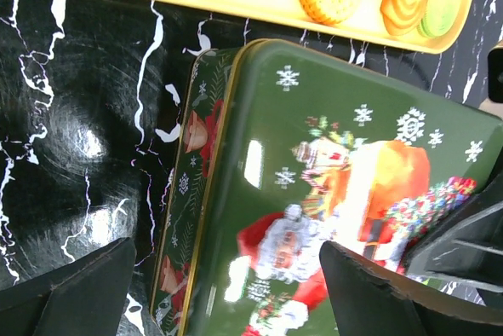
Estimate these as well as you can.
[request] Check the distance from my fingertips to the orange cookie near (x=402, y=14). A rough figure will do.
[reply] 8in
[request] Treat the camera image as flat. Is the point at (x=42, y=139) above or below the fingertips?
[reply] above
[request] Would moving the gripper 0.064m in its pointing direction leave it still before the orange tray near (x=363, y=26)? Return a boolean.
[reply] true
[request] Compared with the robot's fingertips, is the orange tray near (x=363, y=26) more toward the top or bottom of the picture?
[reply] top
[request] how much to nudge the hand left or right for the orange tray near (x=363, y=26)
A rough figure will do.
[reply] right: 4in
